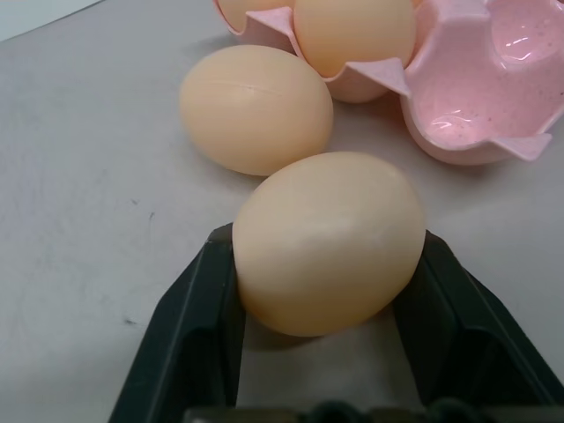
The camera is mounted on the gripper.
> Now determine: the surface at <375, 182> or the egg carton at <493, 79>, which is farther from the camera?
the egg carton at <493, 79>
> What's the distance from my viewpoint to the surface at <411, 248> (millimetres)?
roughly 73 mm
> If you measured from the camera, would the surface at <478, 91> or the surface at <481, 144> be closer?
the surface at <481, 144>
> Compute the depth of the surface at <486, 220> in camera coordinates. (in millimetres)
roughly 101 mm
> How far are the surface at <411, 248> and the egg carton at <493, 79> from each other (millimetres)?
roughly 80 mm
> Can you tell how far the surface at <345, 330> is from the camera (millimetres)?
roughly 86 mm
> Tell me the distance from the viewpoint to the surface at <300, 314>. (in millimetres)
roughly 73 mm
